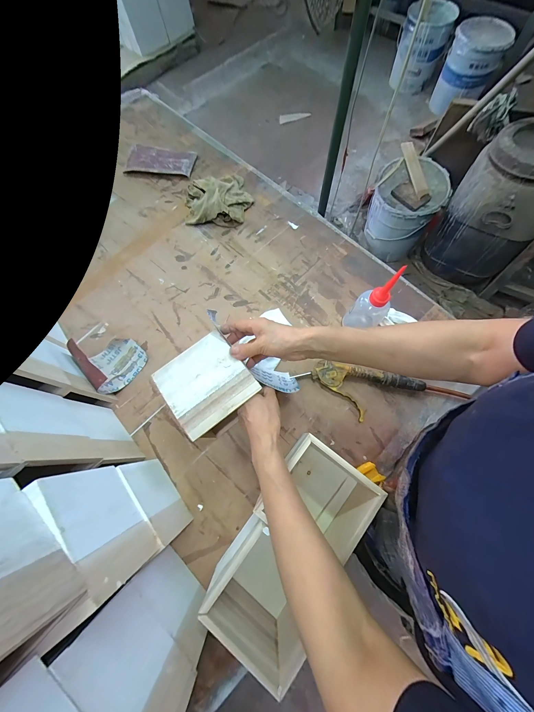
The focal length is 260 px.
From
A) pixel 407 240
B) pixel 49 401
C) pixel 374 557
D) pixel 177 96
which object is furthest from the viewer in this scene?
pixel 177 96

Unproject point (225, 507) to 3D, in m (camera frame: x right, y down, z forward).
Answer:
(-0.069, 0.252, 0.435)

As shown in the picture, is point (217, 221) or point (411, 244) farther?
point (411, 244)

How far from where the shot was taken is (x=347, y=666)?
0.574 ft

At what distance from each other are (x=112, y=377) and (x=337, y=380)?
0.424 meters

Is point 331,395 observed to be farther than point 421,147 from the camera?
No

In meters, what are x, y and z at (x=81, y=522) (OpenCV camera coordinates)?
(-0.170, 0.153, 0.240)

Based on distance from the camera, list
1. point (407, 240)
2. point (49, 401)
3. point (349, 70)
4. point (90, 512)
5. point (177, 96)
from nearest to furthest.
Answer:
point (90, 512) → point (49, 401) → point (349, 70) → point (407, 240) → point (177, 96)

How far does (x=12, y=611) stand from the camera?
0.511 ft

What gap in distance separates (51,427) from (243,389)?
23.1cm

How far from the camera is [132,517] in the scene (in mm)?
311

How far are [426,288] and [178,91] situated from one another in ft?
7.108

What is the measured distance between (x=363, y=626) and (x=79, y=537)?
0.245m

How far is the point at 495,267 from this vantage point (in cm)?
108.1

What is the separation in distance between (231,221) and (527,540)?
654 millimetres

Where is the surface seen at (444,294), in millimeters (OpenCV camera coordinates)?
(862, -299, 1270)

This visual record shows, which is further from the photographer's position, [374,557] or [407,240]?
[407,240]

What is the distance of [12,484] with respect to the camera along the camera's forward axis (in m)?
0.224

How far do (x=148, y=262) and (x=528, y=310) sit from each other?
1506 millimetres

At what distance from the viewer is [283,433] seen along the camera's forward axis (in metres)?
0.467

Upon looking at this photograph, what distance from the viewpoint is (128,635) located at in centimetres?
25.5

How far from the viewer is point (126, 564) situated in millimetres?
257

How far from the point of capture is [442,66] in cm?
152.9
